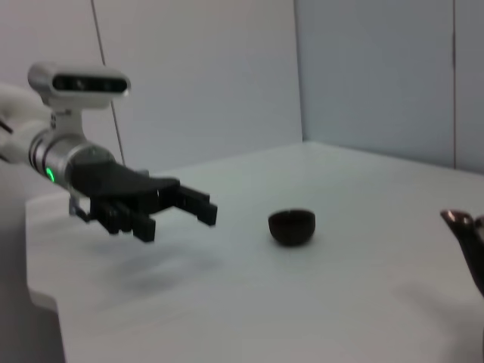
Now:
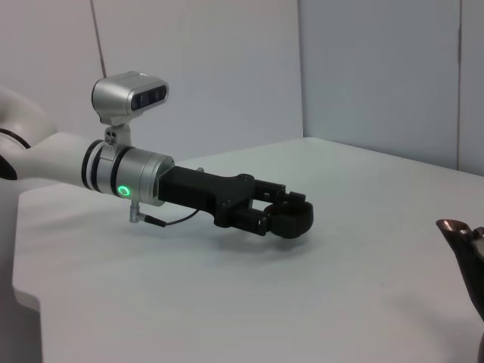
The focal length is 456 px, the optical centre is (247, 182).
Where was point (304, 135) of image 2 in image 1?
[303, 139]
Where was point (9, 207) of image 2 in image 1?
[16, 215]
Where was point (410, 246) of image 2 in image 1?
[412, 241]
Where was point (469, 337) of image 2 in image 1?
[472, 323]
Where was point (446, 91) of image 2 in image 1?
[442, 92]
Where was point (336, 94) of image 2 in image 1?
[334, 98]
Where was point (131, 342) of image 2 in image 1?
[148, 336]
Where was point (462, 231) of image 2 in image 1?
[465, 221]
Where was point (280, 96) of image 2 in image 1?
[279, 101]
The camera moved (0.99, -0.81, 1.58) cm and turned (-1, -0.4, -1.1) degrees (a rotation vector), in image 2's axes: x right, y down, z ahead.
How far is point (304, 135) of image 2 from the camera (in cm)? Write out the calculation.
In image 1: (303, 139)
Lens distortion: small
With the camera's turn undone = (303, 139) rotated by (1, 0.4, 1.1) degrees = (307, 132)
Shift in x = 307 − 304 = 3 px, too small to triangulate
Depth ≈ 101.1 cm
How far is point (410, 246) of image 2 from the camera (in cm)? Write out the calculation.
In image 1: (412, 241)
Lens distortion: small
With the camera's turn undone = (412, 241) rotated by (1, 0.4, 1.1) degrees = (414, 236)
Shift in y = 236 − 246 = -10 px
Pixels from centre = 236 − 182 = 54 px
Depth = (focal length × move down − pixels from centre × move ahead) / shift = (456 × (-0.81) − 54 × 1.58) / (-10) = (-369.36 − 85.32) / (-10) = -454.68 / (-10) = 45.5 cm
